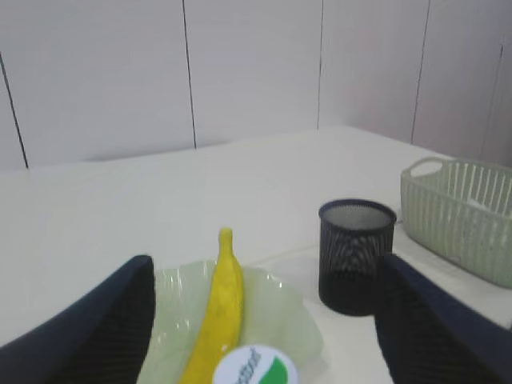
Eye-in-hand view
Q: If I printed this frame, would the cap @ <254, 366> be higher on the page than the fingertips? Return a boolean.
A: False
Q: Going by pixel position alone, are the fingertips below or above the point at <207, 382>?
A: Above
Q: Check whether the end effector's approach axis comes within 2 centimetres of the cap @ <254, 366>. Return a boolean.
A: False
